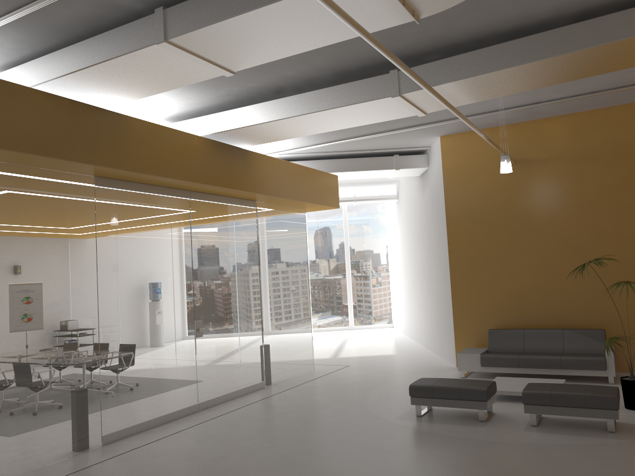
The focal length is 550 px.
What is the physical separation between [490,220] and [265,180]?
4313 millimetres

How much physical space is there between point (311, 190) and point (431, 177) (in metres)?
2.82

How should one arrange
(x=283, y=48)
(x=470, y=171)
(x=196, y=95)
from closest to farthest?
(x=283, y=48), (x=196, y=95), (x=470, y=171)

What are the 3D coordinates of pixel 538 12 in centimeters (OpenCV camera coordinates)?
(230, -235, 571)

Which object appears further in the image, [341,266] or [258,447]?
[341,266]

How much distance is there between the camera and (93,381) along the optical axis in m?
6.58

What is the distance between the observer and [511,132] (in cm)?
1019

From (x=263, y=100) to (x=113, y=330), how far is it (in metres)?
3.81

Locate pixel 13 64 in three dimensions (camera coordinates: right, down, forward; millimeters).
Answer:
(-3477, -1988, 6286)

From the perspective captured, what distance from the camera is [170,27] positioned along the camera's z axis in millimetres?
4970

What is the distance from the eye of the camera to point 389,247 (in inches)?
734

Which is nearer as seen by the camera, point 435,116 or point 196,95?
point 196,95

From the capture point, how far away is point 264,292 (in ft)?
32.2

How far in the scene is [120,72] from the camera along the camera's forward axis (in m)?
5.70

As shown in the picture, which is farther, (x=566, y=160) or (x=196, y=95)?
(x=566, y=160)

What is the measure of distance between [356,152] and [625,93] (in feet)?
16.6

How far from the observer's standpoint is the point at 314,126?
25.8 ft

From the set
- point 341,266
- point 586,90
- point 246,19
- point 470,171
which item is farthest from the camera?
point 341,266

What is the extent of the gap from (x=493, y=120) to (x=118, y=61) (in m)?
6.81

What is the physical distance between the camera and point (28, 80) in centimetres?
599

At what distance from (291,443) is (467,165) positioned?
6.51m

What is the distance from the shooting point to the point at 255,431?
6.89 metres

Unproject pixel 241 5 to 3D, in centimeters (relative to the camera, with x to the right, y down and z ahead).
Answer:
(-63, -194, 458)
